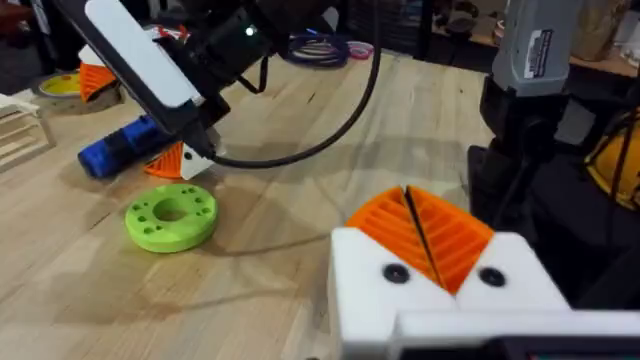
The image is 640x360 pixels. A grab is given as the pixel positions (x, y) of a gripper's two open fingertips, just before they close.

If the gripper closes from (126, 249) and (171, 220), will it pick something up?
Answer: Yes

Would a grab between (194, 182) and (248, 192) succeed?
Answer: No

